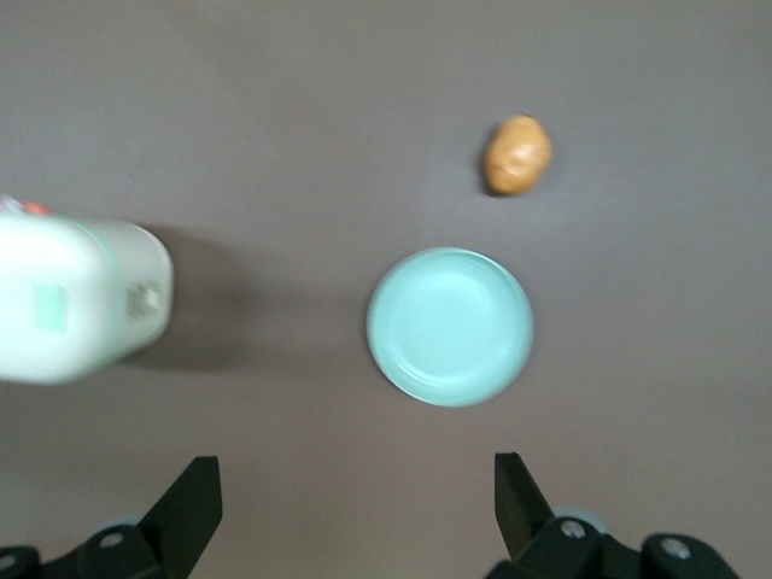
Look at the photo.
Width of the small pale green button near (x=50, y=294) please. Use a full sentence. The physical width of the small pale green button near (x=50, y=294) comes out to 27 millimetres.
Determine the length of the small pale green button near (x=50, y=294). Use a full sentence. The span of the small pale green button near (x=50, y=294) along its longest direction is 46 millimetres.
